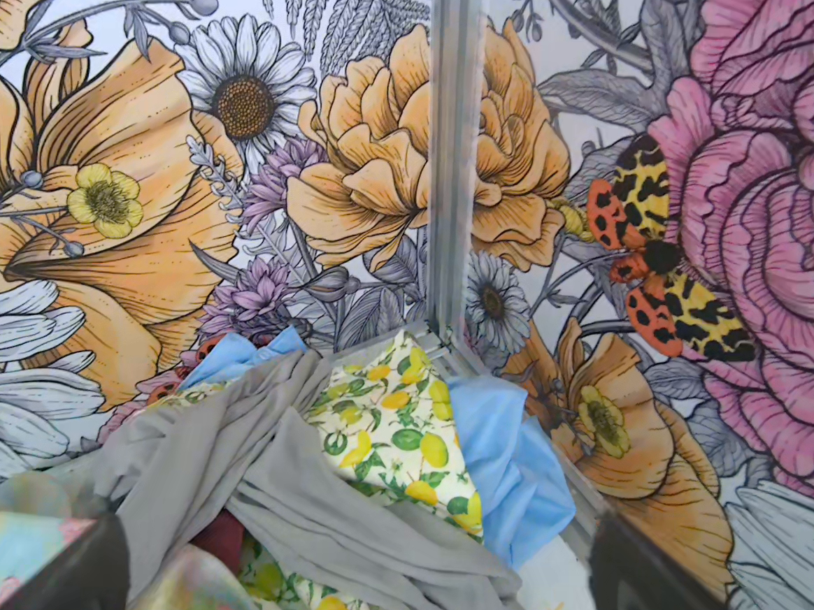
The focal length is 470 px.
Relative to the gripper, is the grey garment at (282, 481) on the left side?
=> Yep.
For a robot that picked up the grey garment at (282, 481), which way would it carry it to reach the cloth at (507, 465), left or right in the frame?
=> right
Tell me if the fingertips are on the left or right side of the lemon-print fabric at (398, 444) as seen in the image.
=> left
